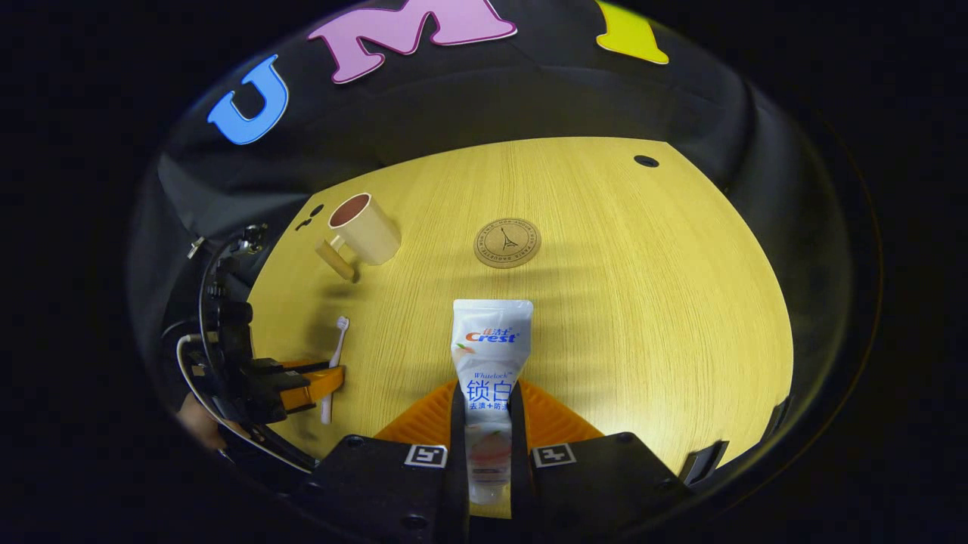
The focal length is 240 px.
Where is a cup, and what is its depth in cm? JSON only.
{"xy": [364, 229], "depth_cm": 29.8}
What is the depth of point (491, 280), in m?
0.295
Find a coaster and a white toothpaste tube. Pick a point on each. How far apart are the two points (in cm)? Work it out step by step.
Coaster: pixel (507, 242), depth: about 32.4 cm
White toothpaste tube: pixel (490, 355), depth: about 13.1 cm
Offset in the image plane: about 10.9 cm
Depth offset = 32.4 - 13.1 = 19.3 cm
Distance = sqrt(offset in the image plane^2 + depth offset^2) = sqrt(10.9^2 + 19.3^2) = 22.2 cm
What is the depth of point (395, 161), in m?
0.553
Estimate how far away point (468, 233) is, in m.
0.352
